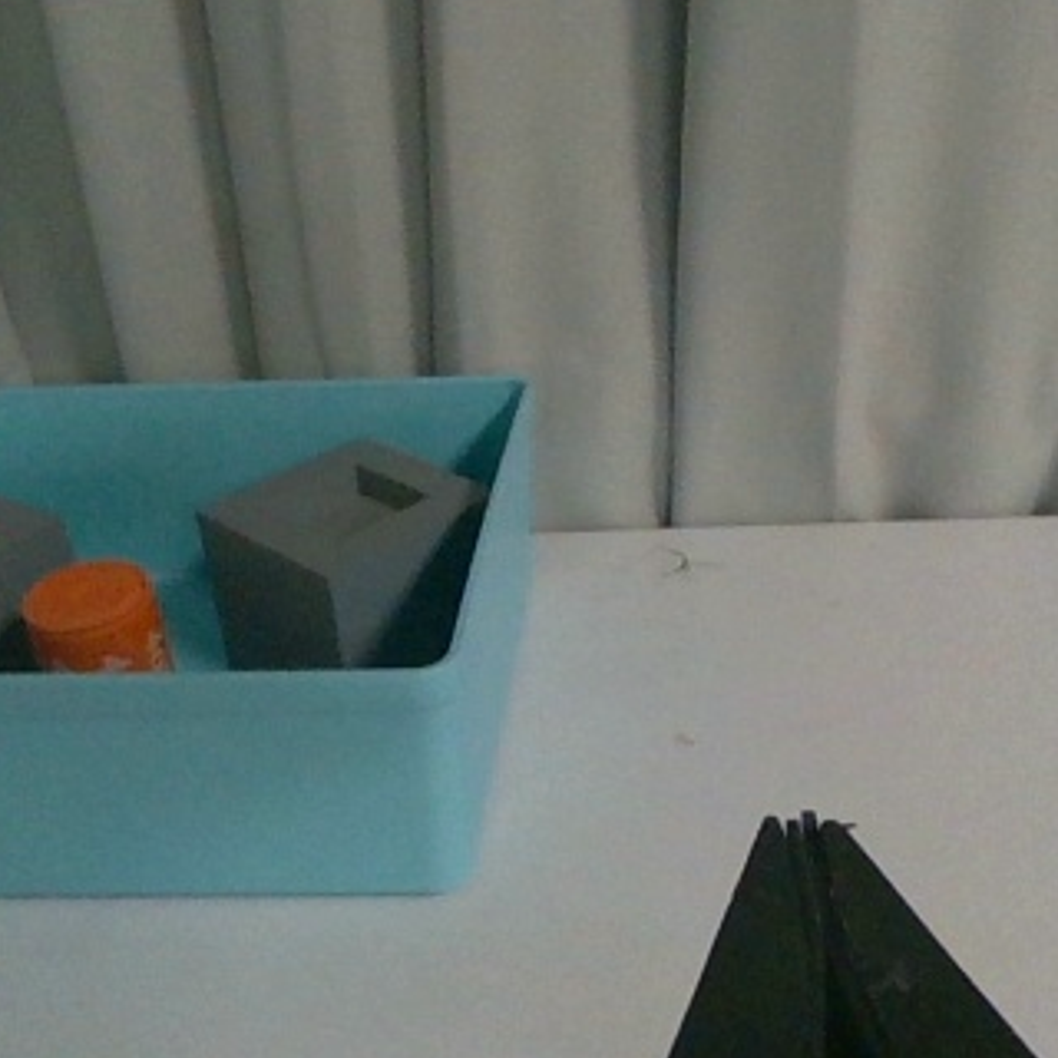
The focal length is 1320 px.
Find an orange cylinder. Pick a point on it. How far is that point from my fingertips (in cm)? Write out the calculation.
Where the fingertips would meet: at (747, 847), depth ≈ 10.0 cm
Orange cylinder: at (94, 616), depth ≈ 47.9 cm
Ahead = object depth − fingertip depth = 47.9 − 10.0 = 37.9 cm
Right of the fingertips ≈ -20.9 cm
Down from the fingertips ≈ 0.1 cm
Total distance = √(ahead² + right² + down²) = √(37.9² + (-20.9)² + 0.1²) = 43.3 cm
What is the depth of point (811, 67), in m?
0.544
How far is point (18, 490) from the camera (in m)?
0.649
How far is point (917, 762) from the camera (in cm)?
52.9
